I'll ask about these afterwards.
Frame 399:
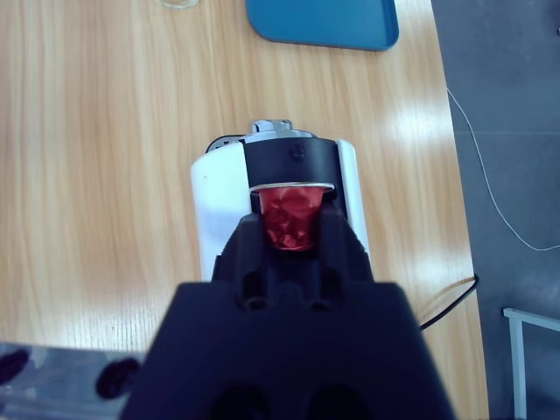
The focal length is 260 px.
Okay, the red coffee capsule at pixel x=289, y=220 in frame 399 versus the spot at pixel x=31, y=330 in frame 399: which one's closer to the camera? red coffee capsule at pixel x=289, y=220 in frame 399
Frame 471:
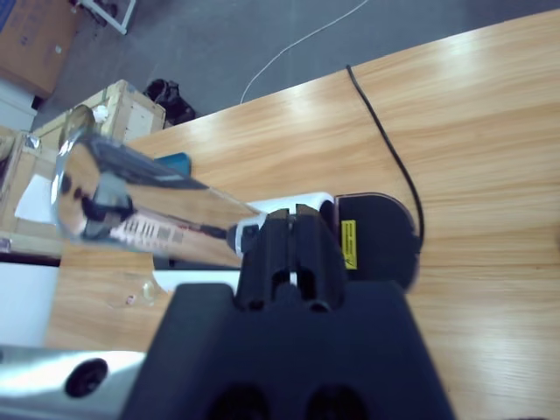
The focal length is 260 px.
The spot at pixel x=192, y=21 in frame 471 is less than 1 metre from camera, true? Nope
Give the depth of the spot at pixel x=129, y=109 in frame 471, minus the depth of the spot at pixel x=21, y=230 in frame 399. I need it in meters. 1.033
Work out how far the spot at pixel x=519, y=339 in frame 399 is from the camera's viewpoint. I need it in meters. 1.393
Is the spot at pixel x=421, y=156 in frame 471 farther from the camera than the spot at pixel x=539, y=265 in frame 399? Nope
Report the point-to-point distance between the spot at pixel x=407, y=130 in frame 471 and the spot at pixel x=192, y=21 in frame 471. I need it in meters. 2.647
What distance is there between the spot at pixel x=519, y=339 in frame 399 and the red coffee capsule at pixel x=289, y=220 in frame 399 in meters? 1.918
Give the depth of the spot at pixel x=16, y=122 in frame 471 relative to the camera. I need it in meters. 3.675
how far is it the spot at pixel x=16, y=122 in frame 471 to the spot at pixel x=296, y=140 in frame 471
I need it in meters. 5.289
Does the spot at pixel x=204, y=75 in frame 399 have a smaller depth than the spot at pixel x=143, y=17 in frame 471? Yep
